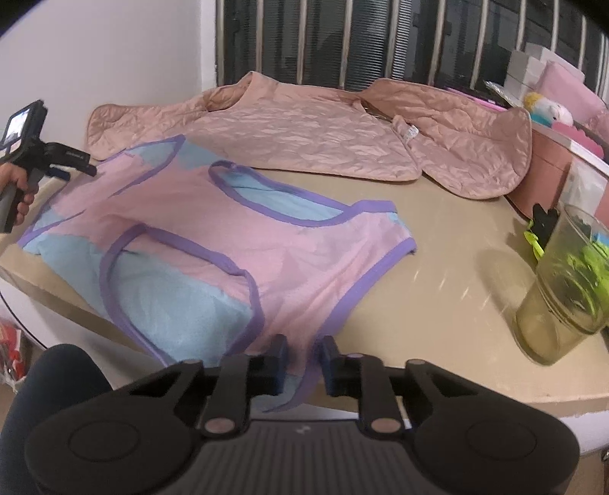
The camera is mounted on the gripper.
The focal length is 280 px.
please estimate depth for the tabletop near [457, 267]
approximately 9.4 inches
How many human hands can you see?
I can see one hand, at the left edge of the picture.
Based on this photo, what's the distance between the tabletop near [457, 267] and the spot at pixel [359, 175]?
approximately 7.1 inches
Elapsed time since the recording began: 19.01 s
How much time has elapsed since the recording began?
19.01 seconds have elapsed since the recording began.
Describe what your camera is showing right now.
A sleeveless garment is spread out on a table in front of my gripper, with a quilted cloth behind it, a drinking glass to the right and a hand holding a black device on the left.
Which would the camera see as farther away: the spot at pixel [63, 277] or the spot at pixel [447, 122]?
the spot at pixel [447, 122]
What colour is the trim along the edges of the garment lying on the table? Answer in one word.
Purple
